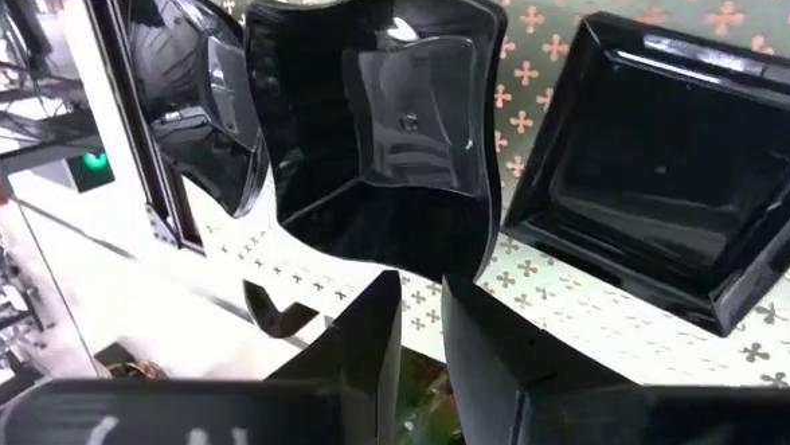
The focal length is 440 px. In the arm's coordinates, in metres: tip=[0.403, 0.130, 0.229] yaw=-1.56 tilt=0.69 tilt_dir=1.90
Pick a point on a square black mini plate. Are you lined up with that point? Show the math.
Square black mini plate: at (664, 194)
Where the gripper would land, going straight down: (483, 242)
Error right in the picture ~ 0.039 m
Error up in the picture ~ 0.019 m
Picture right, in the arm's axes = (cos(yaw), sin(yaw)) = (cos(-1.56), sin(-1.56)) = (0.011, -1.000)
Picture up, in the arm's axes = (-sin(yaw), cos(yaw)) = (1.000, 0.011)
Move = error right * picture right + error up * picture up = 0.039 * (0.011, -1.000) + 0.019 * (1.000, 0.011) = (0.019, -0.039) m
Target = tip + move = (0.403, 0.130) + (0.019, -0.039) = (0.422, 0.091) m
Length of the move = sqrt(0.019**2 + (-0.039)**2) = 0.043 m
Lined up (within 0.02 m)? 0.043 >= 0.02, so no
